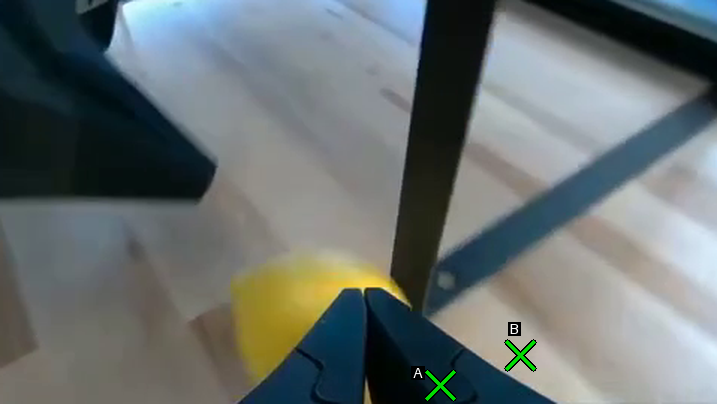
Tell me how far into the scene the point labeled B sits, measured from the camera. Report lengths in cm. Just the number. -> 15.3
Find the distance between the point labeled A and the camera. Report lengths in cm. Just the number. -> 6.3
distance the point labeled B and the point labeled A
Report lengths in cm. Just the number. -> 10.2
